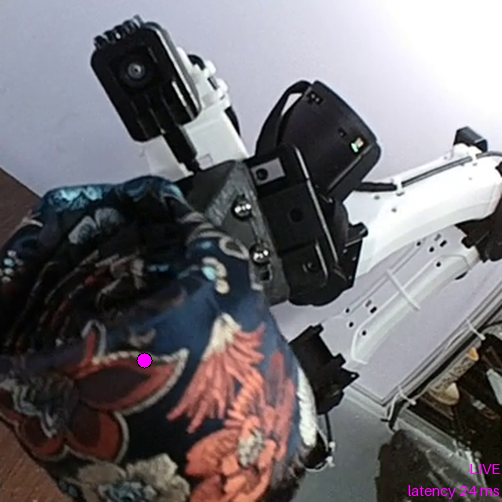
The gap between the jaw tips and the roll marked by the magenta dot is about 4.1 cm.
